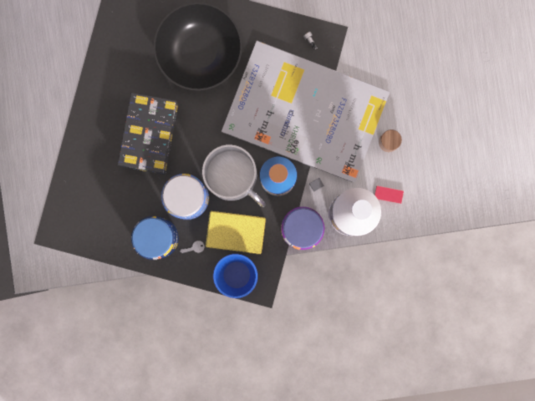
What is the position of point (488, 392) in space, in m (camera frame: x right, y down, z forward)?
(0.470, 0.408, 2.813)

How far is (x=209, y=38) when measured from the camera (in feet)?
7.560

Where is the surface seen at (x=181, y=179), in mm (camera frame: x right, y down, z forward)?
(-141, -35, 2184)

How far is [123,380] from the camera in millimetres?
2934

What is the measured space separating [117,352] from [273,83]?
90.9cm

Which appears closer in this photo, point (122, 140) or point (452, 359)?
point (122, 140)

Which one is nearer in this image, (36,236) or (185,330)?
(36,236)

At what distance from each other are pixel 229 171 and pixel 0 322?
890 millimetres

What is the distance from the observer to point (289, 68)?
2.290 metres

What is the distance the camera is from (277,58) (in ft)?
7.514

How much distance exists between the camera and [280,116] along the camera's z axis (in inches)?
90.05

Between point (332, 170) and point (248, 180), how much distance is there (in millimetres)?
146

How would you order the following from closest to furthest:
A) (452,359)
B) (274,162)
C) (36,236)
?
(274,162) → (36,236) → (452,359)

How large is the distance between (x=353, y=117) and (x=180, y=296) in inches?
32.22

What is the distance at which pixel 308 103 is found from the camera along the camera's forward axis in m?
2.288

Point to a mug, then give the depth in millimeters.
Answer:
(231, 174), 2297 millimeters

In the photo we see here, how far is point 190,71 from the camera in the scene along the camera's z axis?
2.301 m

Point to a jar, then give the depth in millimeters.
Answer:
[154,237], 2182 millimeters

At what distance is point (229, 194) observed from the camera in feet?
7.531
